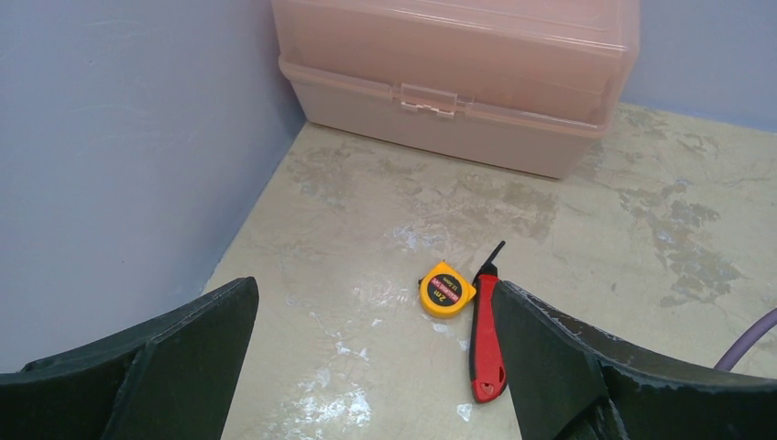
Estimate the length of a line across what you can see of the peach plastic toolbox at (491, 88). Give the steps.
Real size ≈ 40.6 cm
Edges: (294, 88), (622, 88)
Size in pixels = 622 - 294 = 328 px
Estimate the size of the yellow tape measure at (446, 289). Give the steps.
Real size ≈ 5.8 cm
Edges: (426, 311), (460, 275)
Size in pixels = √((460 - 426)² + (311 - 275)²) = 50 px
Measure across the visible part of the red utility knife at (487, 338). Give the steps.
Real size ≈ 16.2 cm
Edges: (486, 261), (488, 402)
Size in pixels = √((488 - 486)² + (402 - 261)²) = 141 px
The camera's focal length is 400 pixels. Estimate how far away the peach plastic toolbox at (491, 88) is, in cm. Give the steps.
Distance from the camera = focal length · real size / size in pixels = 400 · 40.6 / 328 = 49.5 cm
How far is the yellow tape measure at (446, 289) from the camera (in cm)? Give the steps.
Distance from the camera = focal length · real size / size in pixels = 400 · 5.8 / 50 = 46.4 cm
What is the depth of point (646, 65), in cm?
57.6
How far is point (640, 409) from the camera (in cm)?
6.1
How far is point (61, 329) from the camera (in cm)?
35.6
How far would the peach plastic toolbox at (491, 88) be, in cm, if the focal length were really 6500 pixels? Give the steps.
Distance from the camera = focal length · real size / size in pixels = 6500 · 40.6 / 328 = 804.6 cm
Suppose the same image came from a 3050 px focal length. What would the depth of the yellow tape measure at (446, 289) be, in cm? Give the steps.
Distance from the camera = focal length · real size / size in pixels = 3050 · 5.8 / 50 = 353.8 cm
